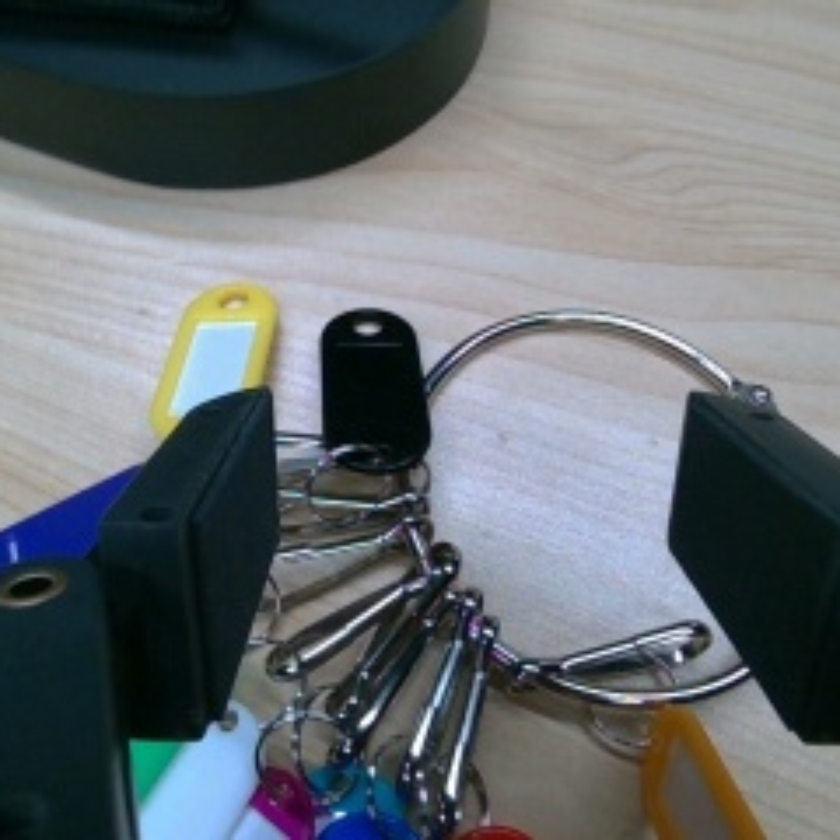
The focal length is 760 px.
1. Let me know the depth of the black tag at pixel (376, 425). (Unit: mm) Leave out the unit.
150
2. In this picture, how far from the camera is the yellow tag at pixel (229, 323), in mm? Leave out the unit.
167
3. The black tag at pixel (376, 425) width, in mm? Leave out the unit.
20
